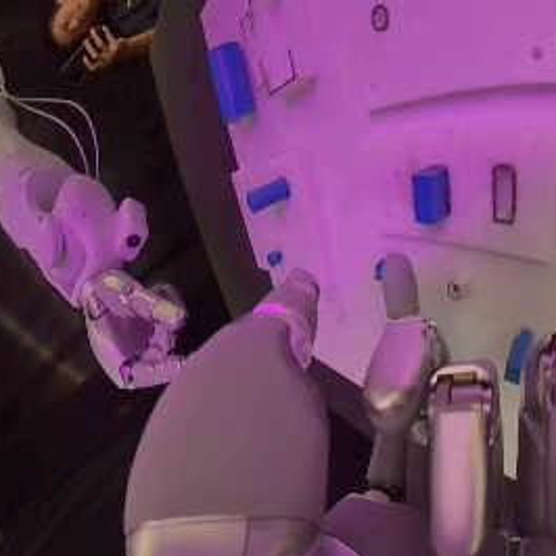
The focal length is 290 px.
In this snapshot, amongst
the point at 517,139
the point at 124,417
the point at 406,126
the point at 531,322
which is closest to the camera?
the point at 517,139

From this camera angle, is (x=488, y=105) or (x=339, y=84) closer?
(x=488, y=105)

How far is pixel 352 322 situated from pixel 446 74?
0.207 m

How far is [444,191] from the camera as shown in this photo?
0.429ft

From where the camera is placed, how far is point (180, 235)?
122.4cm

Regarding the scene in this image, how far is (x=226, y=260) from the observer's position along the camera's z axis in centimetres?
57.0

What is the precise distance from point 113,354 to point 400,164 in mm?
268

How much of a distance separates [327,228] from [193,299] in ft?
3.670

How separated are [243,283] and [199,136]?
0.720ft

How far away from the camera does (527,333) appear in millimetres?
115

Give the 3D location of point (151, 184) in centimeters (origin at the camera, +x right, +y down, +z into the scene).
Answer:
(-51.7, -30.4, 111.2)

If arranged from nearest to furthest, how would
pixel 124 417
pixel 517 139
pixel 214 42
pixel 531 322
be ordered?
pixel 517 139 < pixel 531 322 < pixel 214 42 < pixel 124 417

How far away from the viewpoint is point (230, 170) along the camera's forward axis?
402 mm

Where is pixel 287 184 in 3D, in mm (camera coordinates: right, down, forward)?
(7, -67, 255)

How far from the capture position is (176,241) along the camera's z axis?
4.010 ft

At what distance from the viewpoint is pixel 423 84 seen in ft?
0.406

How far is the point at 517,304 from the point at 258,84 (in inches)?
9.62

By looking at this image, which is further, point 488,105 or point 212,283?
point 212,283

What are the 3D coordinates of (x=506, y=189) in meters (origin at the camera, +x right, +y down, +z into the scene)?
(0.104, -0.039, 0.103)

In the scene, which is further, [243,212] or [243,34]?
[243,212]

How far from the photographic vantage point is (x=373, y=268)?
221mm

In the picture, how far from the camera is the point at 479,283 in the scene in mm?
140

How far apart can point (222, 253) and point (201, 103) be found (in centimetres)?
24.0
